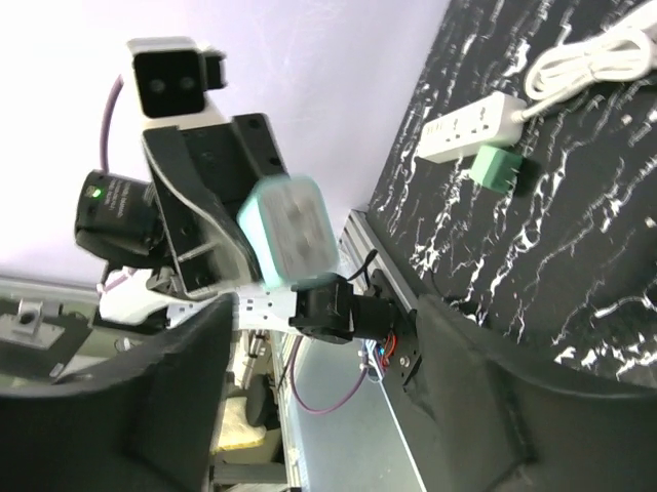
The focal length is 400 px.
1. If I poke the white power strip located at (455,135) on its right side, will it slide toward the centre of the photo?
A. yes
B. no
A.
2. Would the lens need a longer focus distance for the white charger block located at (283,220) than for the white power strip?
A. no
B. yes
A.
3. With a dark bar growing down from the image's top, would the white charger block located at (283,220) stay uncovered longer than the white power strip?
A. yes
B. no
A.
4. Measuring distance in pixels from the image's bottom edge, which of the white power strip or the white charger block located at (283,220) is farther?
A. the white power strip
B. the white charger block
A.
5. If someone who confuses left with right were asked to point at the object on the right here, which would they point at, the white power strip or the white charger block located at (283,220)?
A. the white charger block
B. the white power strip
A.
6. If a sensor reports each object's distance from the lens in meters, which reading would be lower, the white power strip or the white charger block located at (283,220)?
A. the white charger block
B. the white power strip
A.
